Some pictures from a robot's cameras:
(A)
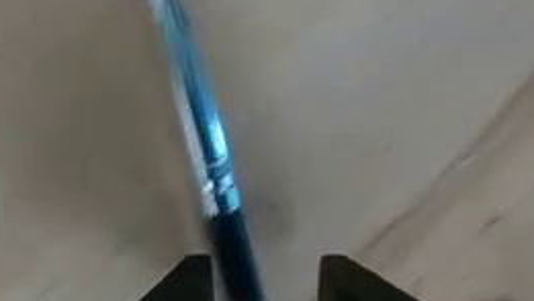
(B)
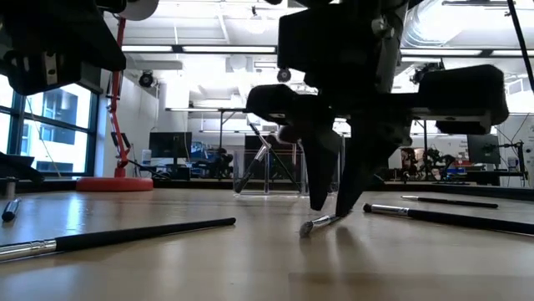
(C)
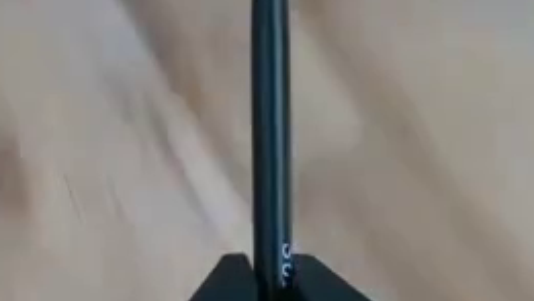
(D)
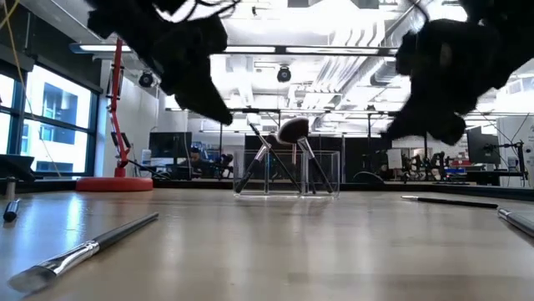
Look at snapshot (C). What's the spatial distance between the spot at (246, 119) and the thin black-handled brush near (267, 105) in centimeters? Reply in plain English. Around 11.1 centimetres, point to point.
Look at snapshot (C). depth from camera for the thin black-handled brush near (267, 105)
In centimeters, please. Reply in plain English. Roughly 10.3 centimetres.
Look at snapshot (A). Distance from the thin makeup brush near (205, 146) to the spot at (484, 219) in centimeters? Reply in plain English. 5.4 centimetres or so.
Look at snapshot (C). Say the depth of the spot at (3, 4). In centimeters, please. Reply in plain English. I'd estimate 26.7 centimetres.
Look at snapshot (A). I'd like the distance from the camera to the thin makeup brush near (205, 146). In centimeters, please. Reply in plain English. Roughly 11.0 centimetres.
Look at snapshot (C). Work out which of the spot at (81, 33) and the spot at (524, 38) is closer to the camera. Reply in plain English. The spot at (524, 38) is the nearer one.
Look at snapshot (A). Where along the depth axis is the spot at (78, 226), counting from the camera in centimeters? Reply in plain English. 10.6 centimetres or so.
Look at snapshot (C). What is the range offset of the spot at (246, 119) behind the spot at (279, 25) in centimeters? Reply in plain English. That's about 11.0 centimetres.
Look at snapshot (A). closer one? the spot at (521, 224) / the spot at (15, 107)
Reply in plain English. The spot at (15, 107), I think.
